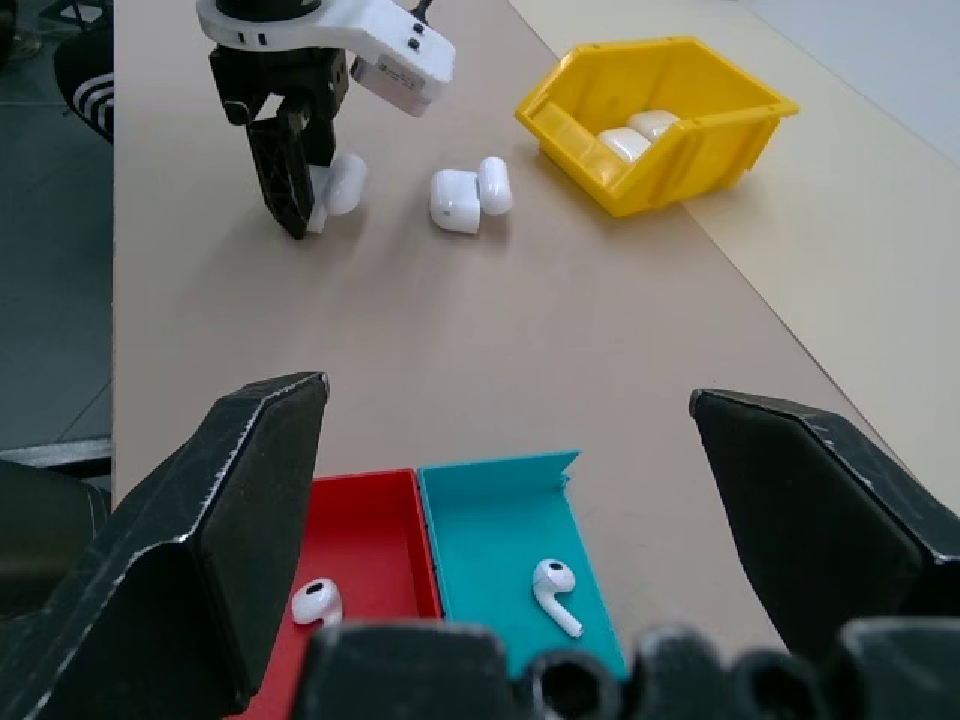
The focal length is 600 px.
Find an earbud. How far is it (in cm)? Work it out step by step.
Position in the image: (554, 576)
Edge pixels: (550, 560), (560, 627)
Apparent span = √((560 − 550)² + (627 − 560)²) = 68 px
Physical span ≈ 2.5 cm
Depth = focal length × physical span ÷ apparent span = 600 × 2.5 ÷ 68 = 22.1 cm
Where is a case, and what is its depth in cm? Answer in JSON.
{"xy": [344, 183], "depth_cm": 35.0}
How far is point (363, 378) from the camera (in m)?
0.30
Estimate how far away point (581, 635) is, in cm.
22.9
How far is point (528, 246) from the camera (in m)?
0.39
